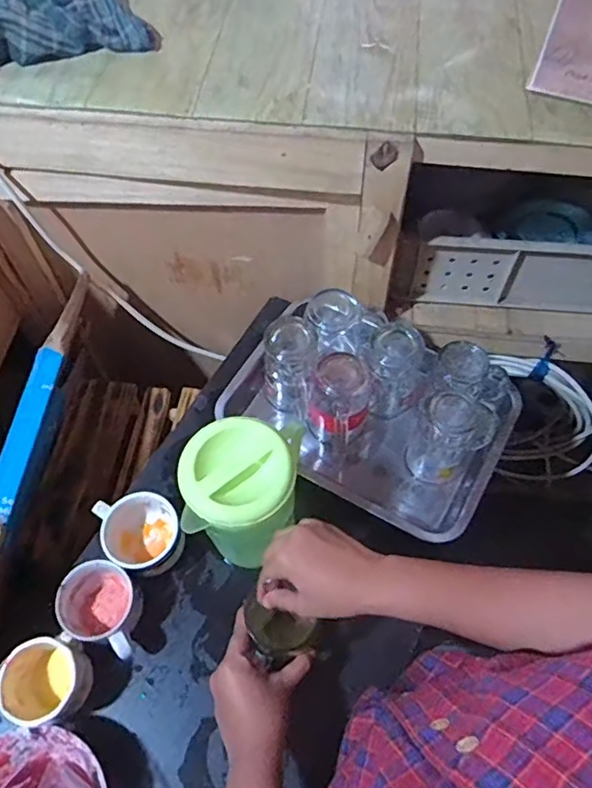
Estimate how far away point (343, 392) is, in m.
0.699
